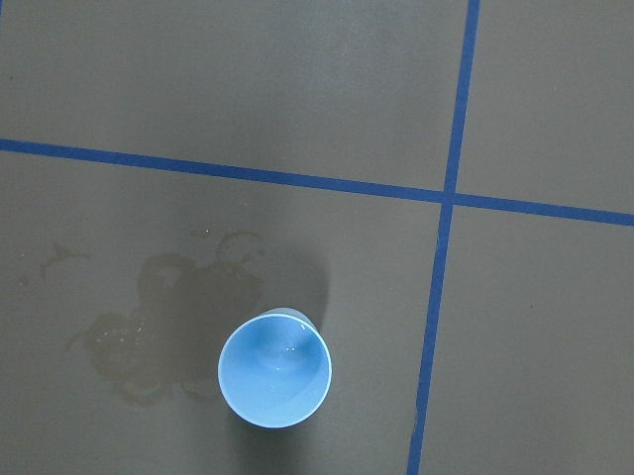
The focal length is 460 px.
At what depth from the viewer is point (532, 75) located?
384 millimetres

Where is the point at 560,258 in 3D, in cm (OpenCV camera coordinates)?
(20.7, 2.0, 38.8)

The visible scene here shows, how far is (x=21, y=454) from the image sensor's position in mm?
392

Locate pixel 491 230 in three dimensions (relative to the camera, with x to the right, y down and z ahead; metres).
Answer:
(0.148, -0.005, 0.387)

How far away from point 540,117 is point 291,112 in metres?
0.210

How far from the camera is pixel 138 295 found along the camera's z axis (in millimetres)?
388

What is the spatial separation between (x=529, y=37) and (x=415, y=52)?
0.317ft

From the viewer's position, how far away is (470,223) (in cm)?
38.7

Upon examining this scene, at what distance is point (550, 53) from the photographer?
383 mm

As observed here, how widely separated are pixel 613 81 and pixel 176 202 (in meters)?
0.383

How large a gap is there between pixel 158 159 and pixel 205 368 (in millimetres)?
182

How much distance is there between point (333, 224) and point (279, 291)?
7.3cm

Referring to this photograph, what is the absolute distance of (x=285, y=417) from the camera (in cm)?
31.7

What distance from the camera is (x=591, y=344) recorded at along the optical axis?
39.0 cm

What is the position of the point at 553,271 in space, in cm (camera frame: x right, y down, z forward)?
(20.1, 3.0, 38.9)

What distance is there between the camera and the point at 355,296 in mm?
389

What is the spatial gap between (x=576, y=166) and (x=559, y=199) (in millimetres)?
31

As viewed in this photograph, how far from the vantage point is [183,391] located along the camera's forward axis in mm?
391
